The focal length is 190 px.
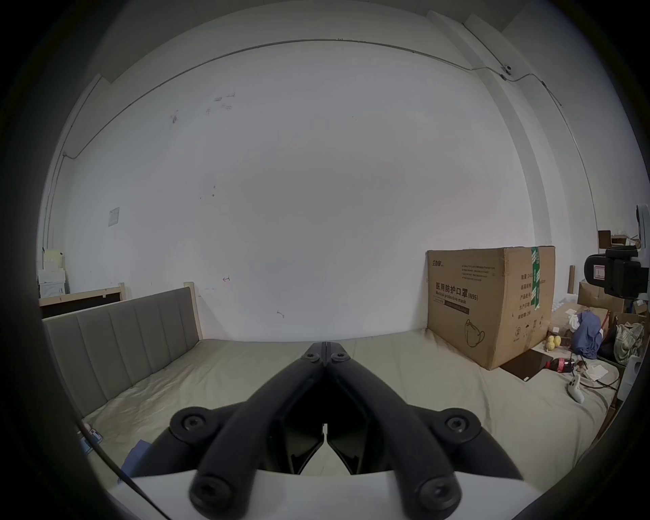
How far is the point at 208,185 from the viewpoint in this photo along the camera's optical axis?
108.0 centimetres

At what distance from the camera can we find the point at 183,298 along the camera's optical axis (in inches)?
37.42

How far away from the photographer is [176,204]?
42.30 inches

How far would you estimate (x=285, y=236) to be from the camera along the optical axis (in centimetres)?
109.8

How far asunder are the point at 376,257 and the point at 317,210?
1.459ft

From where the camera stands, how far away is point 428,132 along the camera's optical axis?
1.087 metres

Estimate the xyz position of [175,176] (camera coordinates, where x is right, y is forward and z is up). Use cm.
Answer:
(-113.5, 106.9, 64.1)

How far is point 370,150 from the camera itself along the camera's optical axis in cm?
109.2

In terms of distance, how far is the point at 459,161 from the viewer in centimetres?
109.6

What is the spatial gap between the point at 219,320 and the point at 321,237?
852mm

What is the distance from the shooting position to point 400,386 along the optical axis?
0.577 metres

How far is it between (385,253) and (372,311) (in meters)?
0.360

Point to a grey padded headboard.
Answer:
[120, 337]

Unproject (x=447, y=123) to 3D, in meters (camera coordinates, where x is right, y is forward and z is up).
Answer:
(0.988, 1.081, 1.118)

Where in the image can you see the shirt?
(139, 456)

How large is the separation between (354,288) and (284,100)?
4.687 feet
